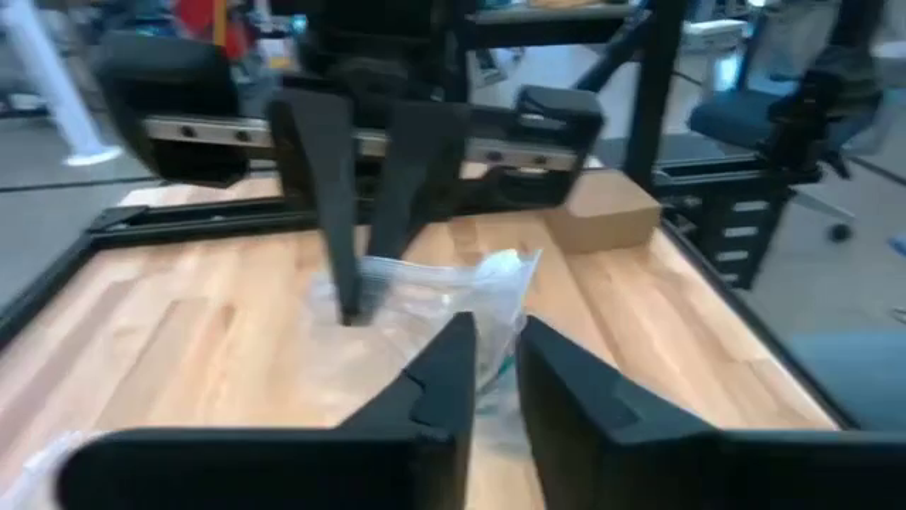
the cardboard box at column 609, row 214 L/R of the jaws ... right
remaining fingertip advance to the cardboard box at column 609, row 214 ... 16.2 in
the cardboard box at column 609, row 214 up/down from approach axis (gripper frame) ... 2.9 in down
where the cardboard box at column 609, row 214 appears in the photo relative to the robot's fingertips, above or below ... above
